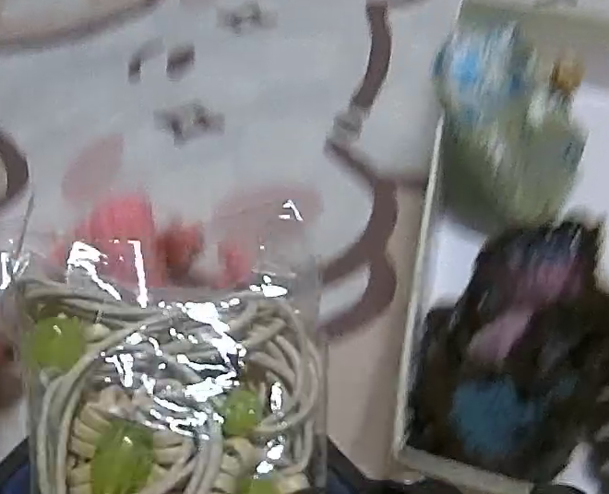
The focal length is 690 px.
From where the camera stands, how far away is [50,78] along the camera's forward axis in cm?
38.1

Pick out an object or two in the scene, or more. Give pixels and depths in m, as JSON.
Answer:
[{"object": "blue-green pouch", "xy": [504, 128], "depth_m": 0.276}]

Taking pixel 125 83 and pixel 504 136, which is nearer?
pixel 504 136

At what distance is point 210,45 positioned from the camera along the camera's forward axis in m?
0.390

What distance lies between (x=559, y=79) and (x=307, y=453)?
0.264m

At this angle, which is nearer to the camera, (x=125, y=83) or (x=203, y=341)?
(x=203, y=341)

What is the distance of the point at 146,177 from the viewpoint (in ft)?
1.062

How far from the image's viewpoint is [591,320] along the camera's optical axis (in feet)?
0.653

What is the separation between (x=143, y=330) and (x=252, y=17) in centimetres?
32.0

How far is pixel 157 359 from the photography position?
0.126 m

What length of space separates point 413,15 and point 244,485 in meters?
0.355

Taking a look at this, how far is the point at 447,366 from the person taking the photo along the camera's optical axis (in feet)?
0.721

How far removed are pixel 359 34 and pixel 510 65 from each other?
0.451 feet

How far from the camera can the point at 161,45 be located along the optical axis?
391 mm

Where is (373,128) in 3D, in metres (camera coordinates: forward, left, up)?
(0.346, -0.036, 0.060)

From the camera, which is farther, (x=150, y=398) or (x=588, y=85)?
(x=588, y=85)

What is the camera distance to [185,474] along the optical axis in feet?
0.383

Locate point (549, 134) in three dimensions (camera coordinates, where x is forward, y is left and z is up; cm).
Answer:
(28.9, -11.0, 5.0)
